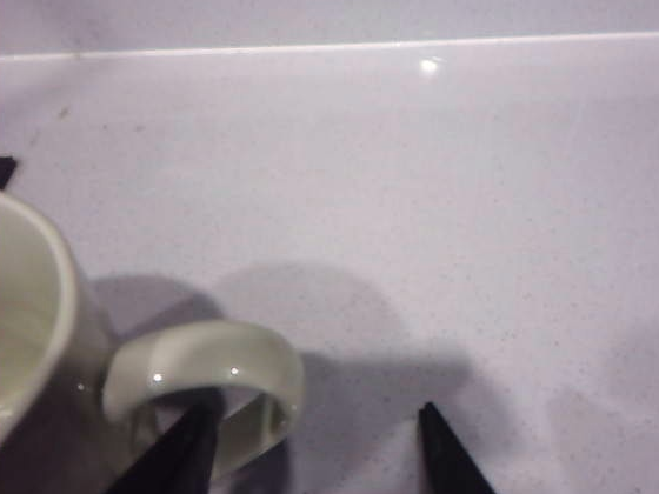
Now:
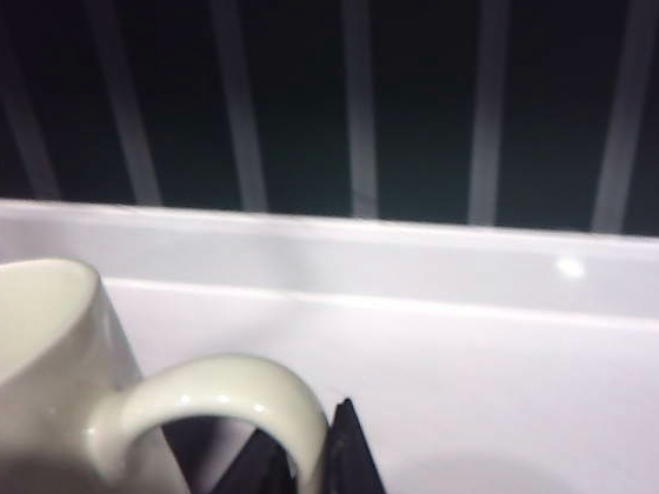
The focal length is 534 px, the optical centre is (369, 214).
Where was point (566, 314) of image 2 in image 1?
[386, 46]
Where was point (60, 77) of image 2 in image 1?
out of view
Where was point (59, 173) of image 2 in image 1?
out of view
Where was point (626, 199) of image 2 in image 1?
out of view
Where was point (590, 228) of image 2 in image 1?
out of view
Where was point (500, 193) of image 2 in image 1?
out of view
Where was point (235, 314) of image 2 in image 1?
[28, 84]
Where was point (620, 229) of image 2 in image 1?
out of view
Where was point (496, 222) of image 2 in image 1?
out of view
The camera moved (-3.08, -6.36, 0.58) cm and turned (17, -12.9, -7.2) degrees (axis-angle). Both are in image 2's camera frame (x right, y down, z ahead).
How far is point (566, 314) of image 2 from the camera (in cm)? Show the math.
In image 1: (386, 46)
Lens distortion: small
Corrected for the turn = (386, 46) rotated by (-17, 12.9, 7.2) degrees = (517, 218)
Parallax in y = 218 - 314 = -96 px
Pixels from centre = 218 - 214 = 4 px
Depth = (focal length * move down - pixels from centre * move ahead) / parallax = (534 * (-6.36) - 4 * 0.58) / (-96) = (-3396.24 - 2.32) / (-96) = -3398.56 / (-96) = 35.4 cm
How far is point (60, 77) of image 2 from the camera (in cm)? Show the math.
In image 1: out of view, so can't triangulate
Depth ≈ 34.8 cm
